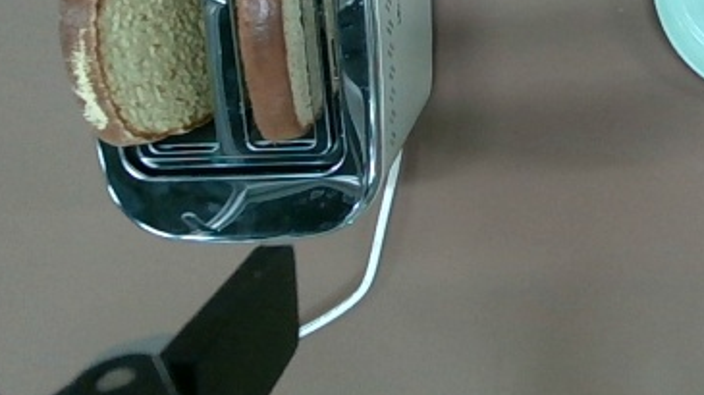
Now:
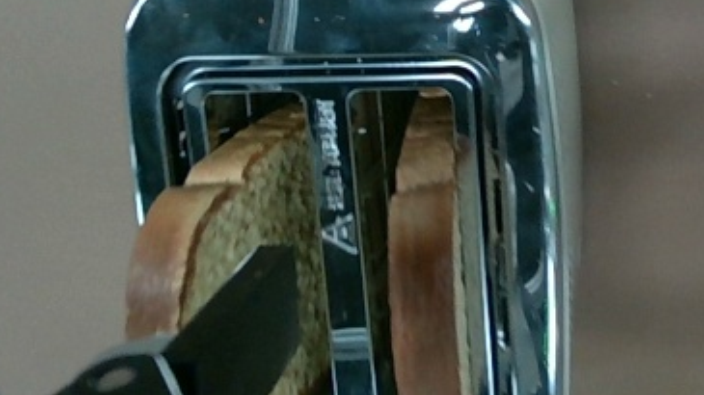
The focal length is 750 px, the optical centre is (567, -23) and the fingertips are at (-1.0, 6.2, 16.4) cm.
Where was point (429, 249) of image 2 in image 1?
out of view
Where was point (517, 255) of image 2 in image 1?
[339, 3]
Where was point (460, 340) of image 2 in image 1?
[290, 42]
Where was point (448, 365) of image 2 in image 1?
[279, 56]
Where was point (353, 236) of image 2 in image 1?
out of view
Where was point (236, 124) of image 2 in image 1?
out of view
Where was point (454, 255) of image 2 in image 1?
out of view
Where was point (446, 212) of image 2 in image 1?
out of view
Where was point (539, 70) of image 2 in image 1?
out of view
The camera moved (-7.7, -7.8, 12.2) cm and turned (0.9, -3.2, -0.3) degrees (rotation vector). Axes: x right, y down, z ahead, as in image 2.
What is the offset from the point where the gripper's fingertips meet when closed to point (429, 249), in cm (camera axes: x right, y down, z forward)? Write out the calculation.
Match in image 1: out of view, so can't triangulate
Depth by eye ~ 22.7 cm
Right of the camera = (x - centre x) * depth / focal length = (429 - 567) * 22.7 / 750 = -4.2 cm
Down from the camera = (y - centre y) * depth / focal length = (249 - (-23)) * 22.7 / 750 = 8.2 cm
From the fingertips = (right, down, depth) - fingertips = (-4.2, 8.2, 22.7) - (-1.0, 6.2, 16.4) = (-3.2, 2.0, 6.3) cm
Between the fingers? no
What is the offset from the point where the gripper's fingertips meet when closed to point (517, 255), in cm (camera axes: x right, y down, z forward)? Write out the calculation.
Match in image 1: (339, 3)
Lens distortion: small
Without the rotation = (339, 3) rotated by (-0.9, 3.2, 0.3) degrees = (384, 13)
Parallax in y = 13 - 255 = -242 px
Pixels from centre = 13 - (-23) = 36 px
Depth = (focal length * move down - pixels from centre * move ahead) / parallax = (750 * (-7.8) - 36 * 12.2) / (-242) = (-5850 - 439.2) / (-242) = -6289.2 / (-242) = 26.0 cm
Right of the camera = (x - centre x) * depth / focal length = (517 - 567) * 26.0 / 750 = -1.7 cm
Down from the camera = (y - centre y) * depth / focal length = (255 - (-23)) * 26.0 / 750 = 9.6 cm
From the fingertips = (right, down, depth) - fingertips = (-1.7, 9.6, 26.0) - (-1.0, 6.2, 16.4) = (-0.7, 3.4, 9.6) cm
Between the fingers? no
